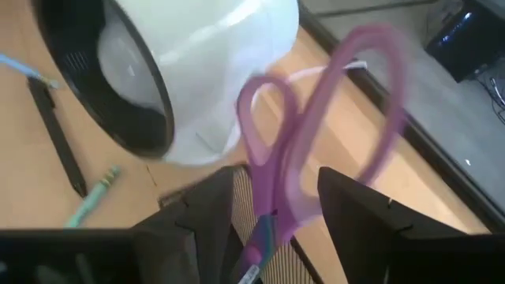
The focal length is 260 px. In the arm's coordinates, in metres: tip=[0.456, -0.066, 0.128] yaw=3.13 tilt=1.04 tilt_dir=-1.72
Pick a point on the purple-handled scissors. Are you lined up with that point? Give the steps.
Purple-handled scissors: at (304, 138)
Where the gripper would land if lowered vertically: (264, 204)
Error right in the image ≈ 0.011 m
Error up in the image ≈ 0.018 m
Image right, in the arm's axes = (cos(yaw), sin(yaw)) = (cos(3.13), sin(3.13)) = (-1.000, 0.012)
Image up, in the arm's axes = (-sin(yaw), cos(yaw)) = (-0.012, -1.000)
Move = error right * image right + error up * image up = 0.011 * (-1.000, 0.012) + 0.018 * (-0.012, -1.000) = (-0.011, -0.018) m
New position = tip + move = (0.456, -0.066) + (-0.011, -0.018) = (0.445, -0.084) m
Length of the move = sqrt((-0.011)^2 + (-0.018)^2) = 0.021 m
Lined up (within 0.02 m)? 0.021 >= 0.02, so no
